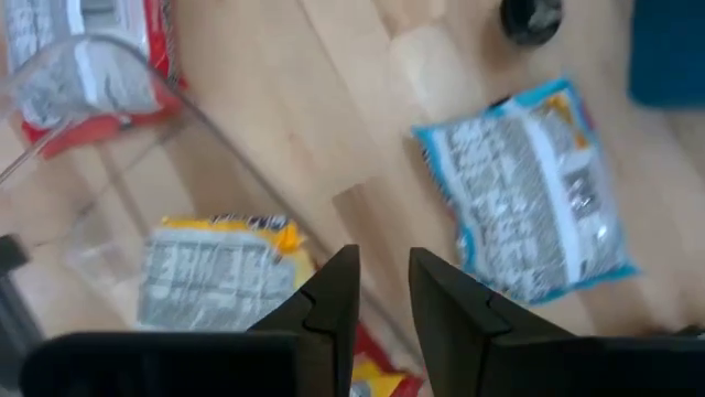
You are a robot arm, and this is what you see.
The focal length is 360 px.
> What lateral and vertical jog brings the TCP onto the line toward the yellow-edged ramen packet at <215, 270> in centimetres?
That's 8.0 cm left and 4.0 cm down.
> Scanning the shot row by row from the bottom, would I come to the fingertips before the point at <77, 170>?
Yes.
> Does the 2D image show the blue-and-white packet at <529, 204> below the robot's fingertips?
No.
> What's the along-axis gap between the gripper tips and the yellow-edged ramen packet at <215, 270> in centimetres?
6.0 cm forward.
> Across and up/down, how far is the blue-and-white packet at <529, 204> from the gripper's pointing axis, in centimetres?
You'd move 9.6 cm right and 2.2 cm down.
